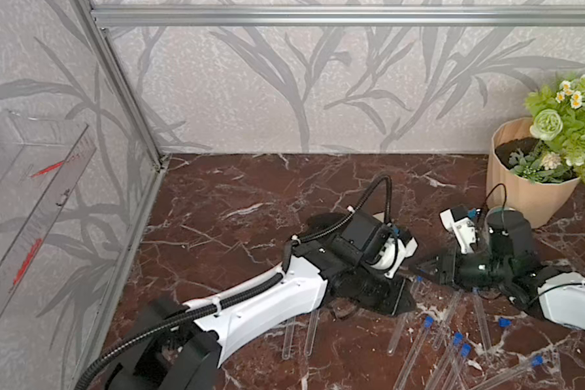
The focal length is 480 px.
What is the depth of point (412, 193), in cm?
115.4
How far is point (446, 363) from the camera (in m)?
0.888
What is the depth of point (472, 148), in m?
1.265
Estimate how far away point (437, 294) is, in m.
0.984
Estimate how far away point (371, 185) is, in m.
0.725
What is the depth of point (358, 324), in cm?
94.2
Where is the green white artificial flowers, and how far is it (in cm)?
(570, 143), 88.2 cm
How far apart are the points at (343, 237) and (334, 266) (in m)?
0.074
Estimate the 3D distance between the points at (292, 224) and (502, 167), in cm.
47.9
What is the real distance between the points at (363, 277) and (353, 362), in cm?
25.7
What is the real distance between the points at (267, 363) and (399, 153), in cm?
62.0
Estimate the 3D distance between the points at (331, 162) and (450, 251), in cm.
51.8
